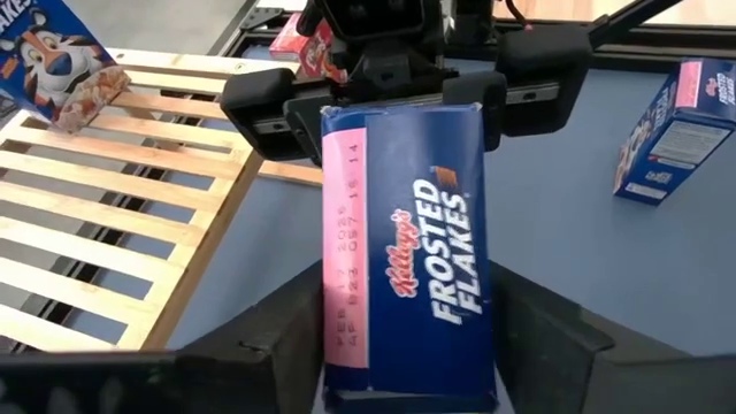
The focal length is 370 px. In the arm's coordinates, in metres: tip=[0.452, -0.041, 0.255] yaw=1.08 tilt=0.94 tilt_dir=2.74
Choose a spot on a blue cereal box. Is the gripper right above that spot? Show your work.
Blue cereal box: pixel (403, 230)
Spot straight below the gripper: (405, 275)
Offset right in the image ≈ 0.001 m
Offset up in the image ≈ -0.002 m
Image right, in the arm's axes = (cos(yaw), sin(yaw)) = (cos(1.08), sin(1.08)) = (0.471, 0.882)
Image up, in the arm's axes = (-sin(yaw), cos(yaw)) = (-0.882, 0.471)
Move = offset right × image right + offset up × image up = 0.001 × (0.471, 0.882) + (-0.002) × (-0.882, 0.471) = (0.002, 0.000) m
Goal = tip + move = (0.452, -0.041) + (0.002, 0.000) = (0.454, -0.041) m
Distance to move = √(0.002² + 0.000²) = 0.002 m
Lined up (within 0.02 m)? 0.002 < 0.02, so yes
